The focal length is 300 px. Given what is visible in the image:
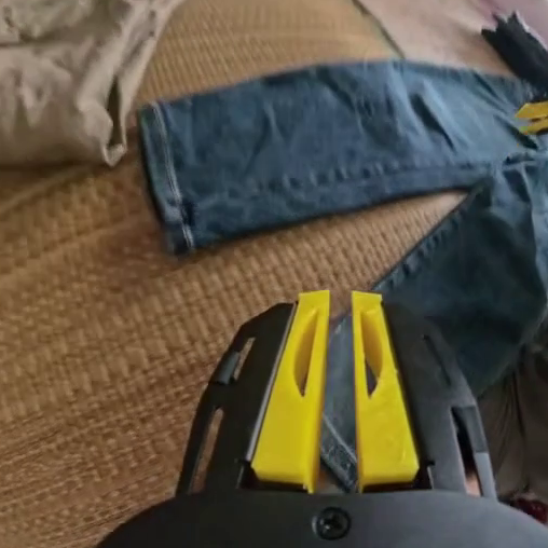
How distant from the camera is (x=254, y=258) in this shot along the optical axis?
0.29 meters

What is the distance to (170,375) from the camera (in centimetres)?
24.2

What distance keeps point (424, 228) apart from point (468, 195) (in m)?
0.12

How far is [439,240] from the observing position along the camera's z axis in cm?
33.6

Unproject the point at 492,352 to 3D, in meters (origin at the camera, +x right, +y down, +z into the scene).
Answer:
(0.265, 0.096, 0.300)

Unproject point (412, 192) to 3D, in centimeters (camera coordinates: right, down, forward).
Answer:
(17.3, -10.7, 35.4)

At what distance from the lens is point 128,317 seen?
0.25 meters

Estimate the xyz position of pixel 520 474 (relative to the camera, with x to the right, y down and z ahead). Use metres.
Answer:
(0.506, 0.436, 0.414)

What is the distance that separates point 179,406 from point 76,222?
19.3 centimetres

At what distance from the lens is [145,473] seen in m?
0.21

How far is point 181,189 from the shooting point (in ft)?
0.92

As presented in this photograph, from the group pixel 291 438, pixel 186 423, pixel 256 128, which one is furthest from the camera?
pixel 256 128

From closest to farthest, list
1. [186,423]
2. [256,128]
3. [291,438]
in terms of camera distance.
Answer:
[291,438]
[186,423]
[256,128]

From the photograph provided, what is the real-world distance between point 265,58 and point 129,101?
0.653 feet

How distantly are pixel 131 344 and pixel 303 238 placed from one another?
18.9cm

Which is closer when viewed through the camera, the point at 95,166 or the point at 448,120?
the point at 95,166

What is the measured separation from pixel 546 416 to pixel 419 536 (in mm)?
628

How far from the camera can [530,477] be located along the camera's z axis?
396 millimetres

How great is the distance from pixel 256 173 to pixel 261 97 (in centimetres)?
11.9

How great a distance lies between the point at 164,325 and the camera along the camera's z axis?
0.834 feet

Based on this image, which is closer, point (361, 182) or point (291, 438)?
point (291, 438)

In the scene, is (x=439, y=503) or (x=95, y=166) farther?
(x=95, y=166)

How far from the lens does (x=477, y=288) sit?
0.32 m
